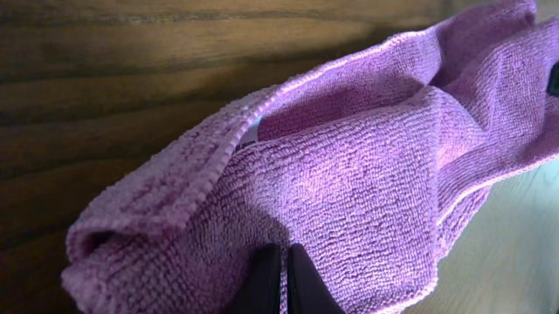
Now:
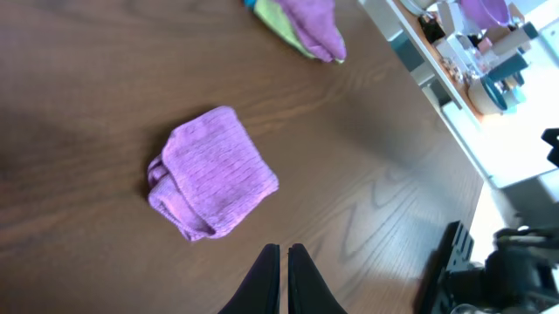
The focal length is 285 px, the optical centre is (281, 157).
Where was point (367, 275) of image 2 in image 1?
out of view
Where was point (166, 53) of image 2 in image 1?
out of view
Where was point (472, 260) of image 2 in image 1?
out of view
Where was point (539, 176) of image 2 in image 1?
out of view
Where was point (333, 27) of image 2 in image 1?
out of view
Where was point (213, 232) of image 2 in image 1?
out of view
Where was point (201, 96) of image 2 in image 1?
out of view
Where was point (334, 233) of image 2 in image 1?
out of view
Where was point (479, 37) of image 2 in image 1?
out of view
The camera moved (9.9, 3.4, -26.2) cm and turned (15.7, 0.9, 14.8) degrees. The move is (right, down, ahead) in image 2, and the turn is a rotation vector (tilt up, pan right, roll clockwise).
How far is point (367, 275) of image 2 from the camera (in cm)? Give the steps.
Match in image 1: out of view, so can't triangulate
Depth by eye ≈ 44.3 cm
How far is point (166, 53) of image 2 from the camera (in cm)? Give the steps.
Match in image 1: out of view, so can't triangulate
Depth by eye ≈ 39.6 cm
